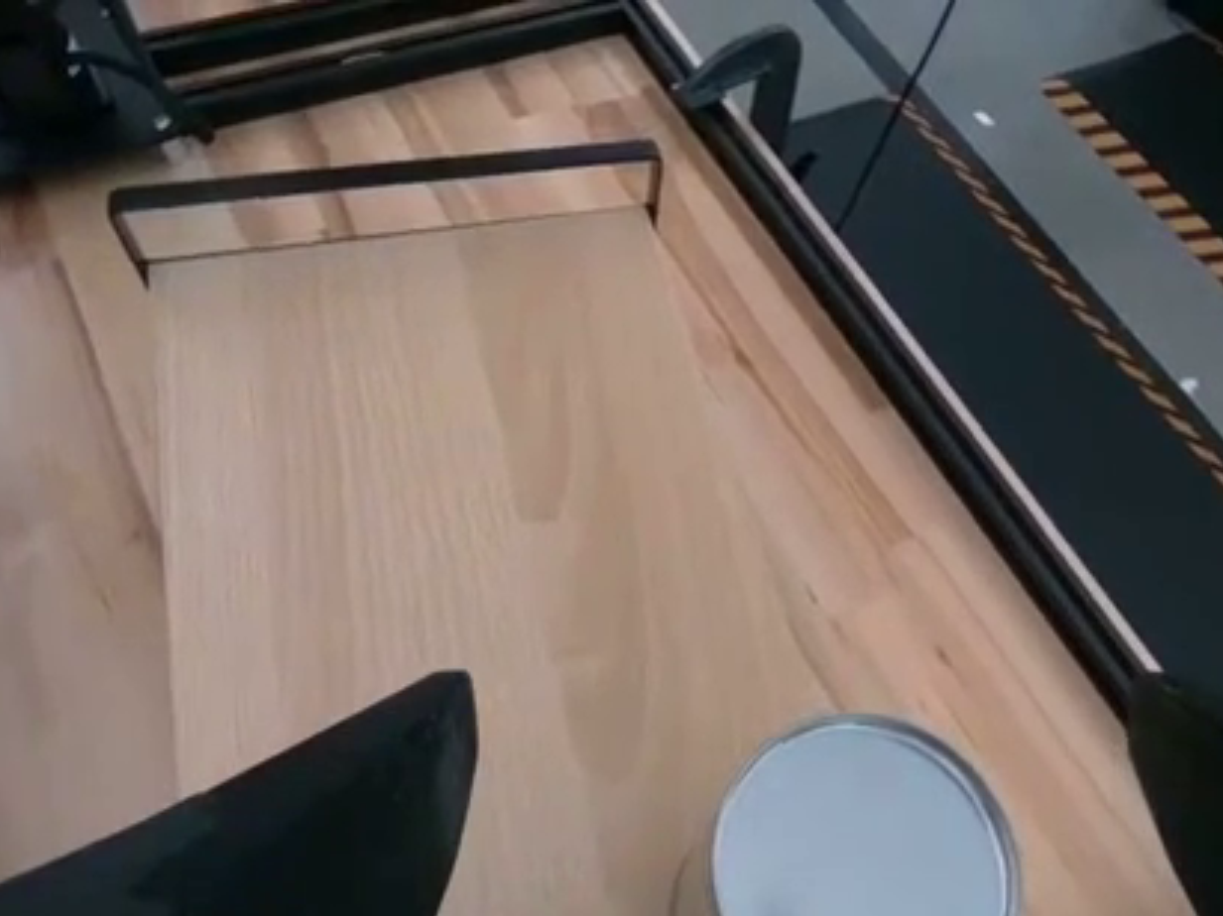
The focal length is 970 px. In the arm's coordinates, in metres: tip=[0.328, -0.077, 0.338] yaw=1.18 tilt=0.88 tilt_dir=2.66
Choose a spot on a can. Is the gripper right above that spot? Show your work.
Can: pixel (843, 905)
Where the gripper would land: (720, 880)
Offset right in the image ≈ 0.027 m
Offset up in the image ≈ -0.004 m
Image right, in the arm's axes = (cos(yaw), sin(yaw)) = (cos(1.18), sin(1.18)) = (0.381, 0.925)
Image up, in the arm's axes = (-sin(yaw), cos(yaw)) = (-0.925, 0.381)
Move = offset right * image right + offset up * image up = 0.027 * (0.381, 0.925) + (-0.004) * (-0.925, 0.381) = (0.014, 0.023) m
New position = tip + move = (0.328, -0.077) + (0.014, 0.023) = (0.342, -0.054) m
Length of the move = sqrt(0.014^2 + 0.023^2) = 0.027 m
Lined up (within 0.02 m)? 0.027 >= 0.02, so no
